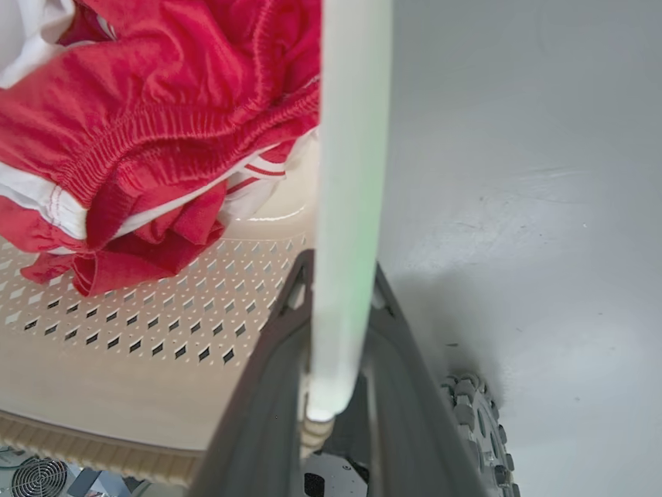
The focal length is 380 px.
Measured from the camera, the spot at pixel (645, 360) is 38.2 cm away.
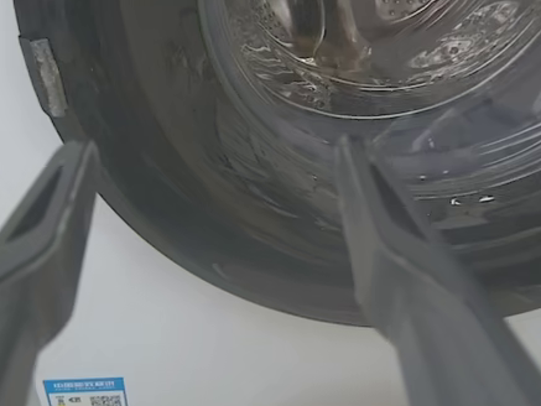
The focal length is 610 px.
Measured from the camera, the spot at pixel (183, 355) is 53.7 cm away.
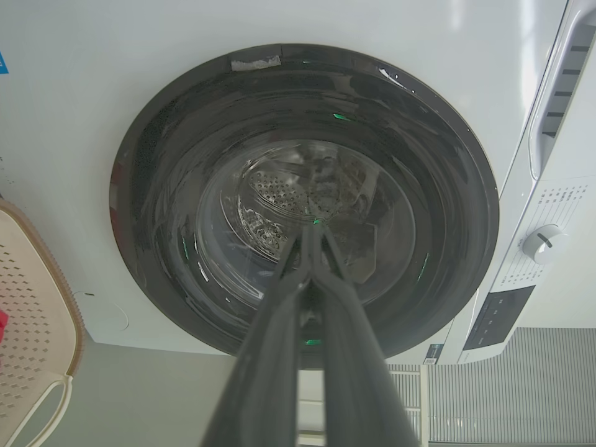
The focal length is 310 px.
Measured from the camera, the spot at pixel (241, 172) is 41.1 cm away.
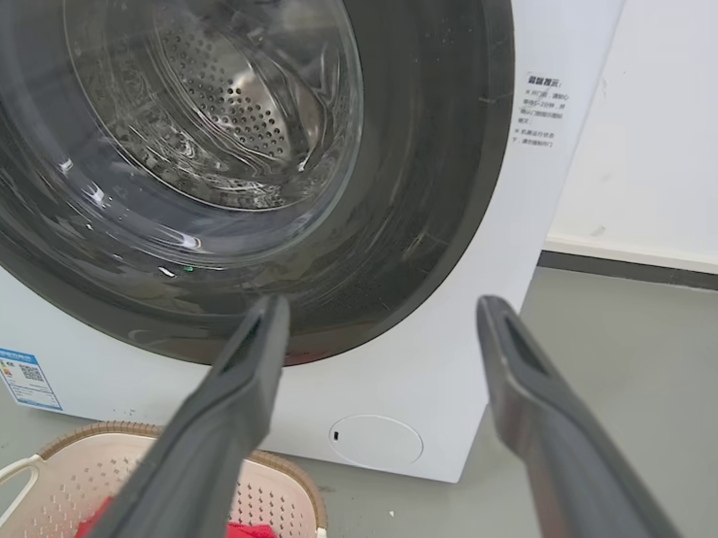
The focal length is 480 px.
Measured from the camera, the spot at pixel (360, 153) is 35.6 cm away.
